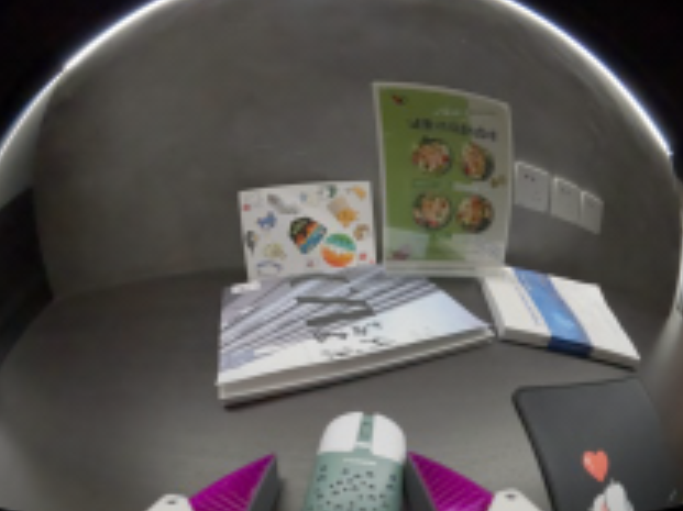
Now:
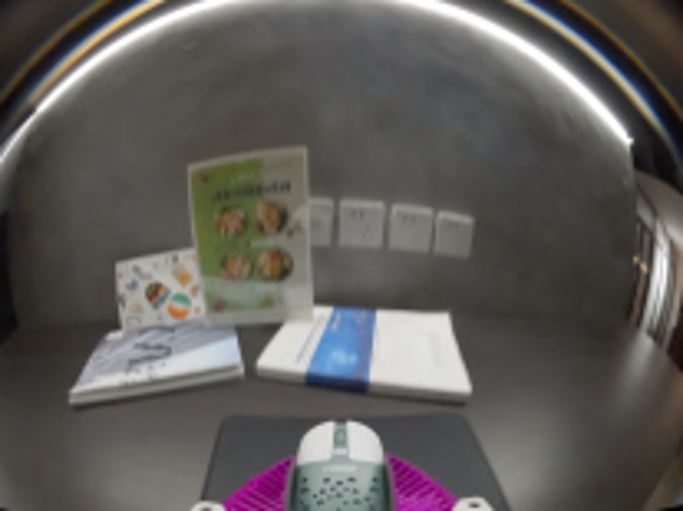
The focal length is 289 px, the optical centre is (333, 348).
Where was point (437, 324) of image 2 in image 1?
[594, 294]
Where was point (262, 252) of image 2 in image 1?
[465, 197]
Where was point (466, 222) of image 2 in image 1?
[599, 203]
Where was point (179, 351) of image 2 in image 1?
[384, 307]
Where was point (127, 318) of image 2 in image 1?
[257, 264]
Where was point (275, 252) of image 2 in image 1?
[478, 200]
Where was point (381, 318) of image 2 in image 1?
[555, 282]
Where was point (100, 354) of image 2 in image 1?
[237, 315]
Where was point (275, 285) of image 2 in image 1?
[473, 236]
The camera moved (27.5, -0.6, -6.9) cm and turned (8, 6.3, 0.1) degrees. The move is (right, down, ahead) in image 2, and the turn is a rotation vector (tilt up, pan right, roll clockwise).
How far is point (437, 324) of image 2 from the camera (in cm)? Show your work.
Match in image 1: (594, 294)
Lens distortion: too large to triangulate
Estimated depth ≈ 51.0 cm
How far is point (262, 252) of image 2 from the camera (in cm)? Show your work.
Match in image 1: (465, 197)
Lens distortion: too large to triangulate
Estimated depth ≈ 46.8 cm
